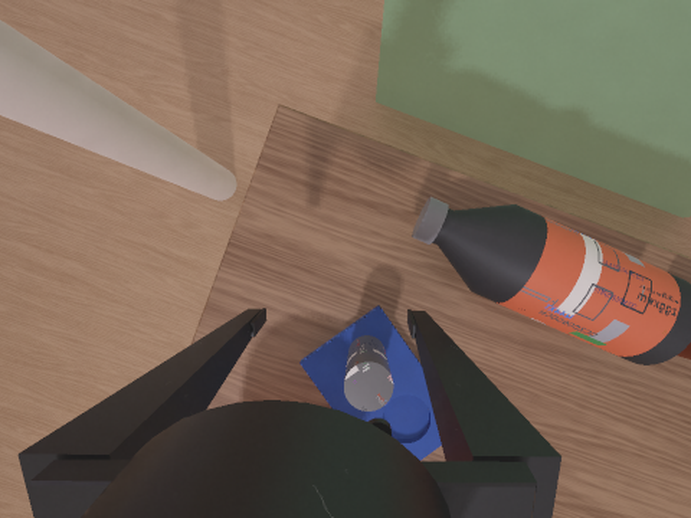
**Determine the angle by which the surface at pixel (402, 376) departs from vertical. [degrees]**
around 90°

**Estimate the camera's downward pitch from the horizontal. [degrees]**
around 87°

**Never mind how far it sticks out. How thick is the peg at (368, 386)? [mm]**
around 28mm

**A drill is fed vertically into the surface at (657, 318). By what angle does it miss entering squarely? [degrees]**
around 7°

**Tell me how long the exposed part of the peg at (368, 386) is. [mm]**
around 65mm

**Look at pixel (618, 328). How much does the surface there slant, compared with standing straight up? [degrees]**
around 55°

